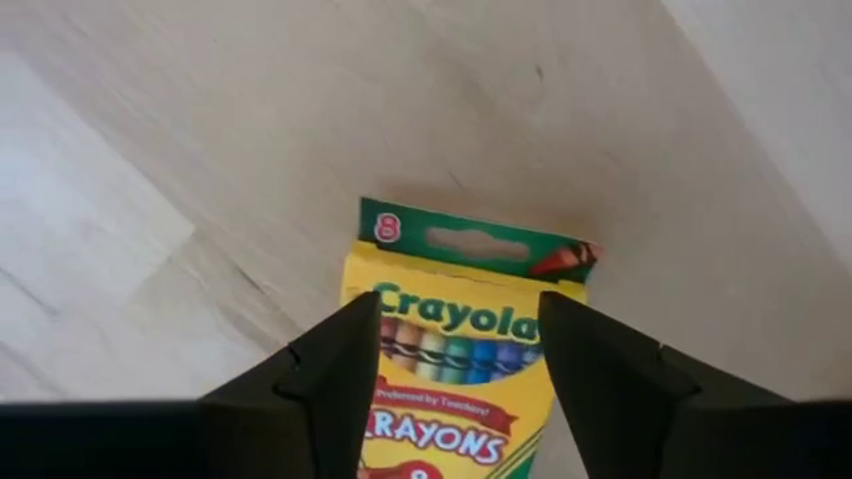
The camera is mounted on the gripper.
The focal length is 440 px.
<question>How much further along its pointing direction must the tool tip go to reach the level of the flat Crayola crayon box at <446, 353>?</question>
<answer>It's 1.1 centimetres.</answer>
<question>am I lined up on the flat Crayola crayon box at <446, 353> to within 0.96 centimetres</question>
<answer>No.</answer>
